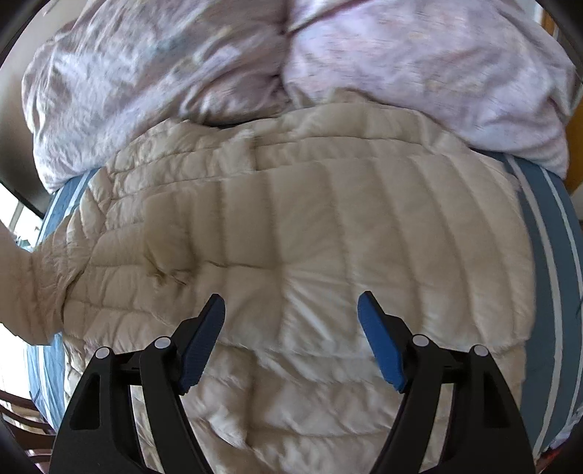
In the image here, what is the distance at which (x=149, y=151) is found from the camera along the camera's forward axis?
0.722 ft

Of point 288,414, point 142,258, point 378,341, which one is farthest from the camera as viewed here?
point 142,258

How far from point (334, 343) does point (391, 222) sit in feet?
0.34

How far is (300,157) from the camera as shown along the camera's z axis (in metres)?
0.20

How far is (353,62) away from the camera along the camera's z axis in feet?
0.61

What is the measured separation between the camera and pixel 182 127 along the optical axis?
224mm

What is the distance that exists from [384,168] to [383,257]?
3.47 inches

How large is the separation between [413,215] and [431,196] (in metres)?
0.03

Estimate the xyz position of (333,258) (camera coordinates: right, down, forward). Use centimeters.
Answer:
(3.0, 1.6, 16.3)

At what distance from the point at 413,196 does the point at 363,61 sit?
155mm

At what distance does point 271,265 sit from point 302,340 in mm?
58

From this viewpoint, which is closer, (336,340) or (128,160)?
(336,340)

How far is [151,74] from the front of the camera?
0.20 metres

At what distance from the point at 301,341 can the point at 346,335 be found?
0.03 m

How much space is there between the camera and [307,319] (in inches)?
5.67

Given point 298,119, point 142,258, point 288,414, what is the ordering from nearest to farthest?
point 288,414
point 142,258
point 298,119

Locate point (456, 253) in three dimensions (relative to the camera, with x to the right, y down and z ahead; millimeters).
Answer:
(136, 13, 151)

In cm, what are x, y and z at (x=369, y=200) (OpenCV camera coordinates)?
(6.5, -3.0, 18.2)

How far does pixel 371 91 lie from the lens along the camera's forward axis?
8.07 inches

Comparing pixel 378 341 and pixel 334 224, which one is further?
pixel 334 224

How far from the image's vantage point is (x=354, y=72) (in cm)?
19.6

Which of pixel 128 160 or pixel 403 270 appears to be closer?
pixel 403 270

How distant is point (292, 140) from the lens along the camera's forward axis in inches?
8.31
